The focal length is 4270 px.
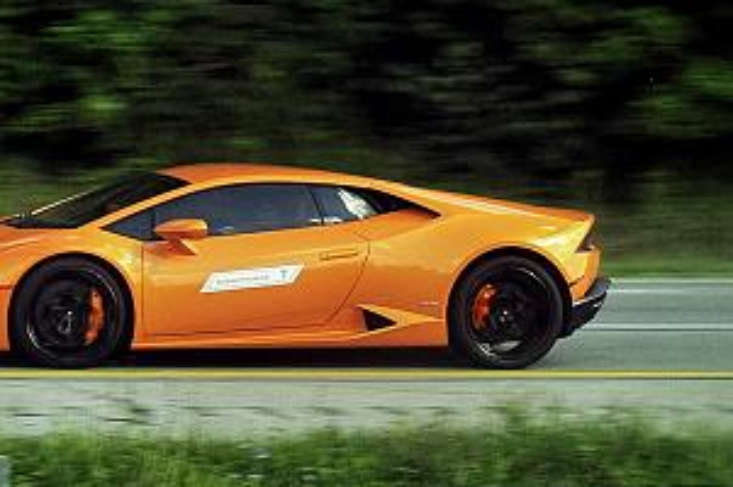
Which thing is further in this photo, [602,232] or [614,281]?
[602,232]

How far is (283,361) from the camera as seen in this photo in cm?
2555

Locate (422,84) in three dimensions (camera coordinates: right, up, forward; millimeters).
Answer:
(606, 1724, 46170)

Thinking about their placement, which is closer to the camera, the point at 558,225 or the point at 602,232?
the point at 558,225

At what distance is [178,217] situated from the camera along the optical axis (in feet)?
81.0

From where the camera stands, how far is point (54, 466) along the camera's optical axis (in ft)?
60.5

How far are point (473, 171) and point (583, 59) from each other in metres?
1.72

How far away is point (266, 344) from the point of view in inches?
968

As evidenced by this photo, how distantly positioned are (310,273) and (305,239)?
0.30 metres

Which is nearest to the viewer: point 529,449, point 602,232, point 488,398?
point 529,449

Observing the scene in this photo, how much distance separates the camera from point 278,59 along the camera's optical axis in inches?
1798

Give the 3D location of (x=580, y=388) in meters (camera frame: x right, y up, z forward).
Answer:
(1.21, -0.82, 24.21)

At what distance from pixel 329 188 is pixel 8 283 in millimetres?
2266

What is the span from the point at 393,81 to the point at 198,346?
21946 millimetres

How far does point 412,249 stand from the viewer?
81.5ft

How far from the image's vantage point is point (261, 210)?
25.0m

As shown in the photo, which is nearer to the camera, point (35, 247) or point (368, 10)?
point (35, 247)

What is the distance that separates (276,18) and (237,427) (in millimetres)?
25156

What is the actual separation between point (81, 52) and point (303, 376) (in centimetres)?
2049

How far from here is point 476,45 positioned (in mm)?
46398

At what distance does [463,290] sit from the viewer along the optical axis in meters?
25.0

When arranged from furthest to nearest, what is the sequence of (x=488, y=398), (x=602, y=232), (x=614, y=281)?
(x=602, y=232)
(x=614, y=281)
(x=488, y=398)

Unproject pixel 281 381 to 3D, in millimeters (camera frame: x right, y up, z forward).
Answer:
(-480, -775, 24067)
